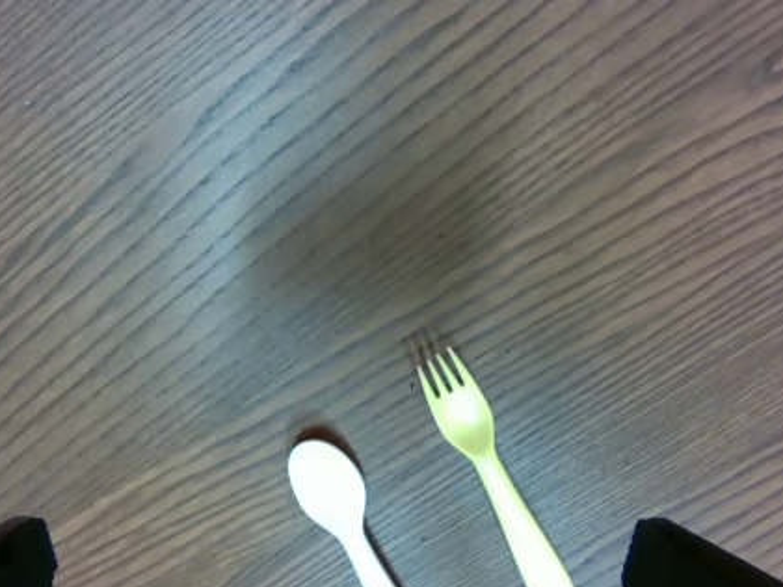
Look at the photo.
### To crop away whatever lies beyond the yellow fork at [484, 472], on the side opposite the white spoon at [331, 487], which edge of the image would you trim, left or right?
right

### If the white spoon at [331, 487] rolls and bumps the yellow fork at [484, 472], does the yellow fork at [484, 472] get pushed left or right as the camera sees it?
right

